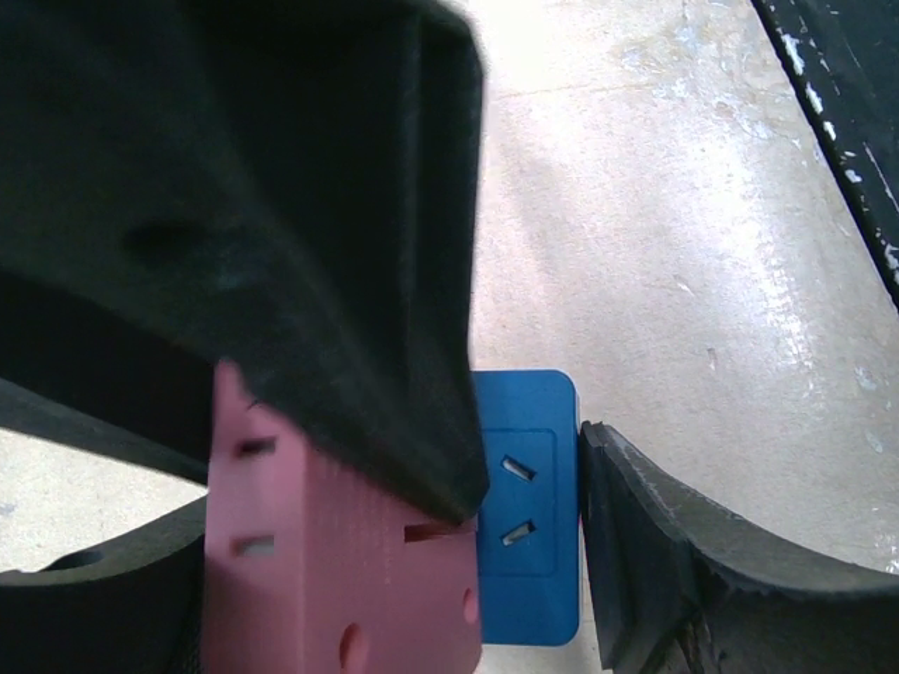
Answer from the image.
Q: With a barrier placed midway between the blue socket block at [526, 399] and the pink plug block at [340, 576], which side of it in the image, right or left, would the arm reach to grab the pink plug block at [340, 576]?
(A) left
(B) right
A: A
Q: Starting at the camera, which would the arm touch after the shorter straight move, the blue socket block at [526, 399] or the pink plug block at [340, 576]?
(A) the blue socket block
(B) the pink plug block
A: B
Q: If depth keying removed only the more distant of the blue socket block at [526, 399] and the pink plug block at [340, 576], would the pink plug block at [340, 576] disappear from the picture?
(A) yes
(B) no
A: B
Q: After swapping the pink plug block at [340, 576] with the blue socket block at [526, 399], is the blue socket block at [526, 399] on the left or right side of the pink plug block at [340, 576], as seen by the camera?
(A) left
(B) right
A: A
